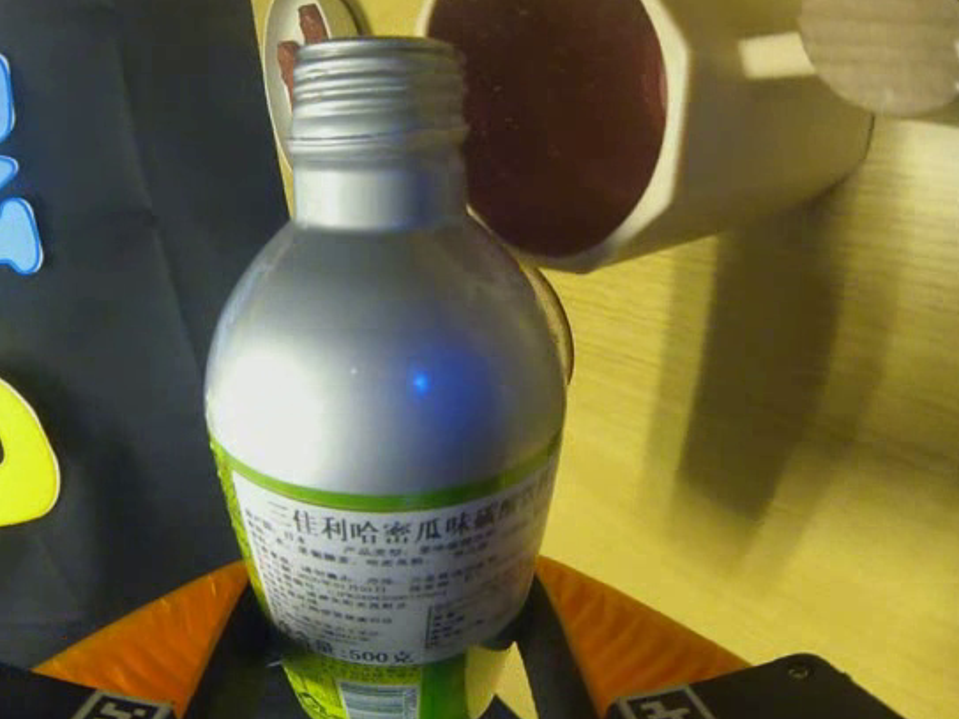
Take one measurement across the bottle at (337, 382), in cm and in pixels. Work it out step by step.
True size ≈ 5.8 cm
Endpoints: (209, 355), (561, 429)
Apparent size = √((561 − 209)² + (429 − 355)²) = 360 px
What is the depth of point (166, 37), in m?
0.617
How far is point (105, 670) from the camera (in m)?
0.082
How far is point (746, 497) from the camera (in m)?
0.212
